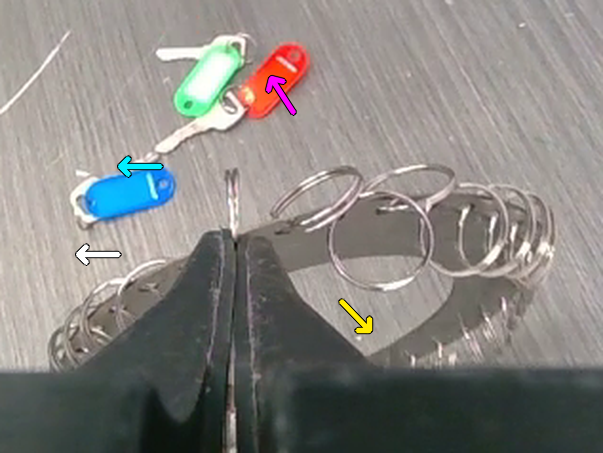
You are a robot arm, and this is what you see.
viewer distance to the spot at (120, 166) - 15.9 inches.
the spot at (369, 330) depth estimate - 14.4 inches.
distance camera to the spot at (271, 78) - 16.1 inches.
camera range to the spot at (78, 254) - 15.3 inches.
